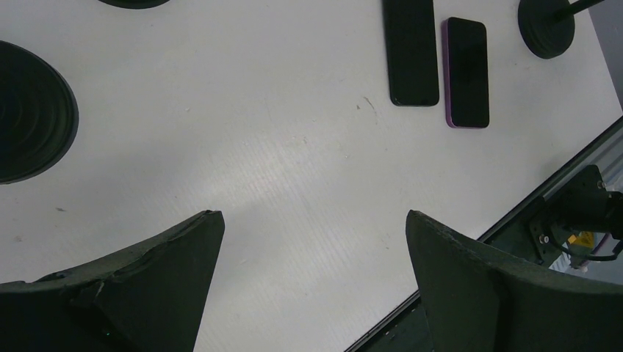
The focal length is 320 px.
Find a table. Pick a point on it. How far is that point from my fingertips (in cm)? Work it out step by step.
Where the fingertips would meet: pixel (312, 219), depth ≈ 14.9 cm
Table: pixel (311, 214), depth ≈ 34.8 cm
Forward = object depth - fingertip depth = 34.8 - 14.9 = 19.9 cm
Right of the fingertips ≈ -0.3 cm
Down from the fingertips ≈ 2.0 cm
Distance = sqrt(forward^2 + right^2 + down^2) = sqrt(19.9^2 + (-0.3)^2 + 2.0^2) = 20.0 cm
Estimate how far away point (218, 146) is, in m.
0.315
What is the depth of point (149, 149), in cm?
29.3
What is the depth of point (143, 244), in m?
0.099
